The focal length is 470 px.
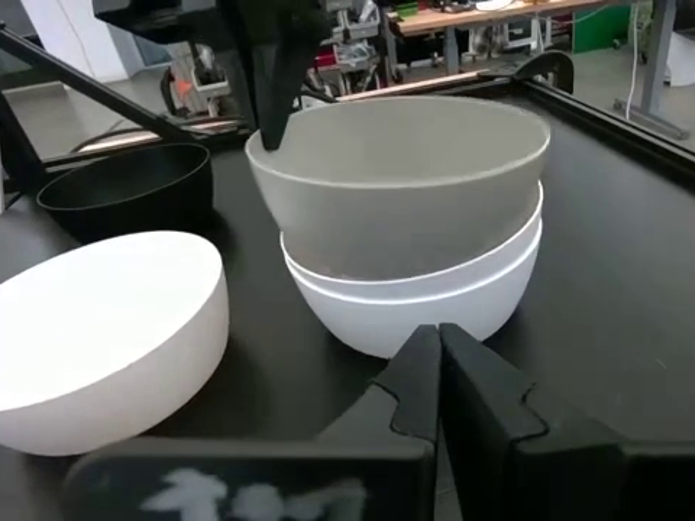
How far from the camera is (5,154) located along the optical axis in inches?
25.99

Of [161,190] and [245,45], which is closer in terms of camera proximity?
[245,45]

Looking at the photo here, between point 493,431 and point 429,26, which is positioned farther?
point 429,26

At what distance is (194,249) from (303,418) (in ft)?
0.47

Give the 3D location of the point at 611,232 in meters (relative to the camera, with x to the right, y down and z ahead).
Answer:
(0.208, -0.022, 0.350)

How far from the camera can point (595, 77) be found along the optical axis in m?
3.19

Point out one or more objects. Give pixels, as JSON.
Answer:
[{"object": "white bowl", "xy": [403, 183]}]

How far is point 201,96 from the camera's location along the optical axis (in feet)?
7.48

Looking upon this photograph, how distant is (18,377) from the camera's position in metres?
0.30

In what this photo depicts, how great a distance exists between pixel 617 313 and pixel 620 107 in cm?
295.8

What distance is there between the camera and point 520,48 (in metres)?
3.23

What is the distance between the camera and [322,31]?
27.9 centimetres

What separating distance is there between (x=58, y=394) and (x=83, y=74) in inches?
22.31

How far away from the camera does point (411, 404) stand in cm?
6.6

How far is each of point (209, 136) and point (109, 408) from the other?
52.0cm

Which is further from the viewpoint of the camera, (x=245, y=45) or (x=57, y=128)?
(x=57, y=128)

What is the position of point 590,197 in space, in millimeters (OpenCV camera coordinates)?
(216, -56, 398)

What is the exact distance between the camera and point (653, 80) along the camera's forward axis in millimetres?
2489
